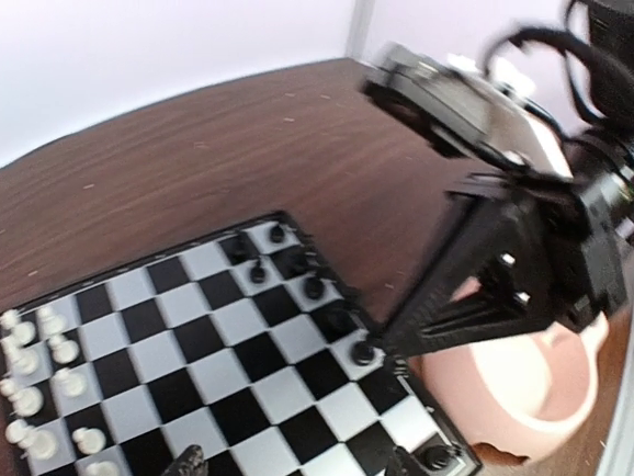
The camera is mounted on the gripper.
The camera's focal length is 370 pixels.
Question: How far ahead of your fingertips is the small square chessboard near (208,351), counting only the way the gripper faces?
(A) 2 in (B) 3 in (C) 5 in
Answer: (C) 5 in

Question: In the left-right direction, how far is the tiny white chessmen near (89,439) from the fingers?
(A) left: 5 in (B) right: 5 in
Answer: (A) left: 5 in

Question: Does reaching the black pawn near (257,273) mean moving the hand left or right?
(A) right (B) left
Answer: (B) left

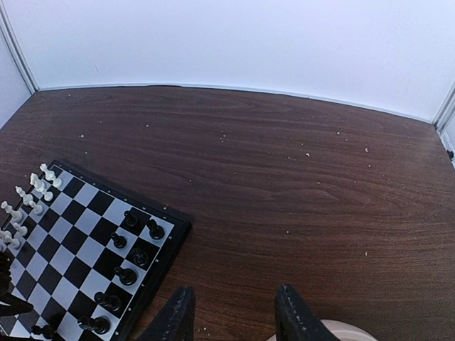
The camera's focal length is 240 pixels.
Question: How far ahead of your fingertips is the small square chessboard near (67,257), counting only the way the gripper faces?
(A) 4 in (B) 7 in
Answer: (A) 4 in

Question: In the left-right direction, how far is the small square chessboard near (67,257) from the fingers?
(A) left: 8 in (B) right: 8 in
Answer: (A) left: 8 in

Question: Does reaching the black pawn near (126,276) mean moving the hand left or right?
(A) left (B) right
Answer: (A) left

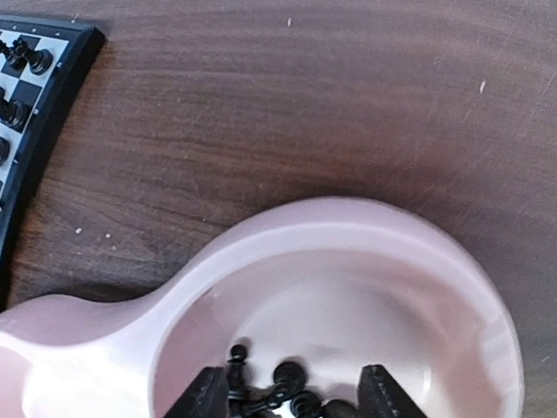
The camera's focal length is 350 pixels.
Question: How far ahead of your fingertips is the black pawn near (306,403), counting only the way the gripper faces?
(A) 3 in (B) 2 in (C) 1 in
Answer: (C) 1 in

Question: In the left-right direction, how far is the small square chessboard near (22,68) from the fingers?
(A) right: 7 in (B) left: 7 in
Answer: (B) left: 7 in

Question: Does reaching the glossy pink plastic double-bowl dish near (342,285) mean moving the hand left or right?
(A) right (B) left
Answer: (A) right

